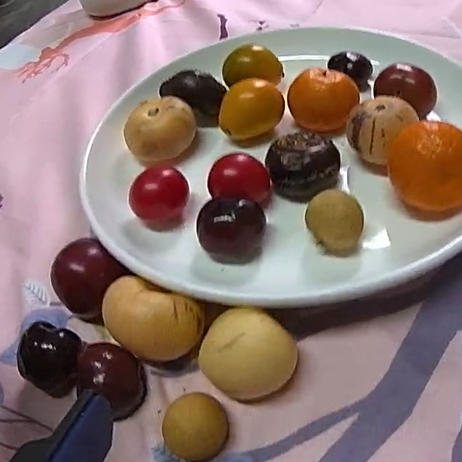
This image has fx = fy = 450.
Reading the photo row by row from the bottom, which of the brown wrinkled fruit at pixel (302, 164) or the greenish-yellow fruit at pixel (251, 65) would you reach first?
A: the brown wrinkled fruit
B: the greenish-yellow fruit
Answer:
A: the brown wrinkled fruit
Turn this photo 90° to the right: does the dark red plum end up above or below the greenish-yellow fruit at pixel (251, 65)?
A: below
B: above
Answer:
A: below
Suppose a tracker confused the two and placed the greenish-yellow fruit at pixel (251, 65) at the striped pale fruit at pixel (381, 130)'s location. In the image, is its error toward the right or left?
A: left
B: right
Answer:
B: right
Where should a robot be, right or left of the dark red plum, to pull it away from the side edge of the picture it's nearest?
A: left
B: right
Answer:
A: left
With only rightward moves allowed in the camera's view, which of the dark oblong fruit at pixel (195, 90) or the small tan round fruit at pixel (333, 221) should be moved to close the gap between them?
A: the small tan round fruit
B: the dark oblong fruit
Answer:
B: the dark oblong fruit
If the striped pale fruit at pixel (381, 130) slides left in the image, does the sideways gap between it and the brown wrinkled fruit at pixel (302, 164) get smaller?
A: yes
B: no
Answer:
A: yes
